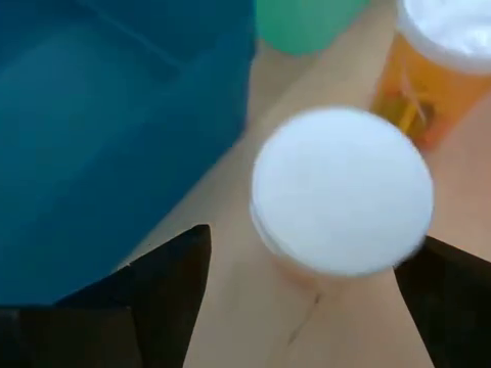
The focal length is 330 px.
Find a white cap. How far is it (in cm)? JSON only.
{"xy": [343, 184], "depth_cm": 8.8}
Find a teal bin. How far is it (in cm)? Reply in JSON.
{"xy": [300, 24], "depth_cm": 16.6}
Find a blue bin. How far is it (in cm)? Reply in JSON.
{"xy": [93, 87], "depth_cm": 18.7}
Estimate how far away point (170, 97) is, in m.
0.097
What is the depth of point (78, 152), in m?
0.172
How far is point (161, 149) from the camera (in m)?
0.111
